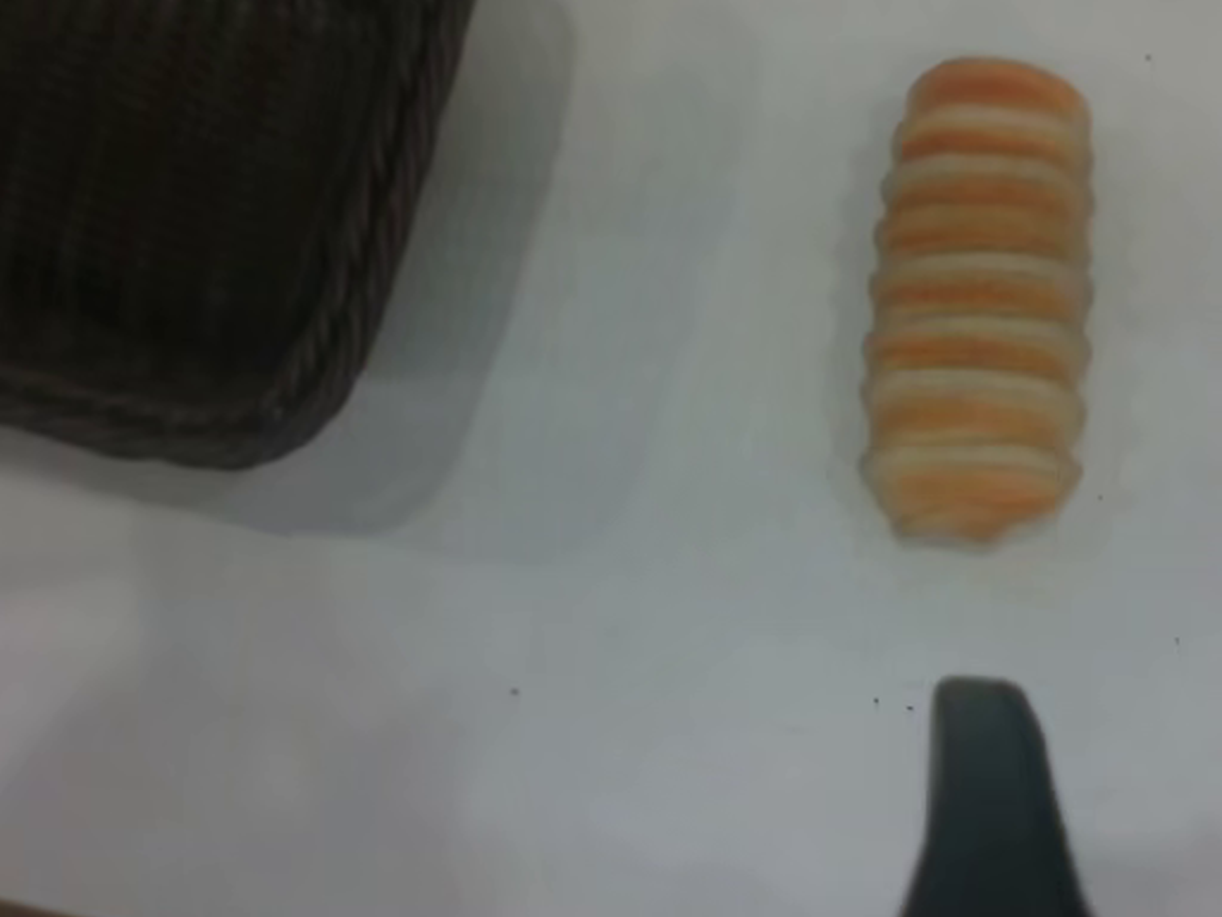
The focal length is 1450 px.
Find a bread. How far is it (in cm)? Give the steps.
Location: (982, 294)
Opposite edges: (962, 540), (999, 61)
Size in pixels = √((999 - 962)² + (540 - 61)²) = 480 px
True size ≈ 14.1 cm
Depth = focal length · true size / size in pixels = 1450 · 14.1 / 480 = 42.6 cm
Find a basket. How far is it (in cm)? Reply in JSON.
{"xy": [213, 146], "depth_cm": 47.8}
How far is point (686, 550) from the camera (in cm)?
43.2
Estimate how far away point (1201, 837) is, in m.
0.396
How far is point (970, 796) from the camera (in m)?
0.102
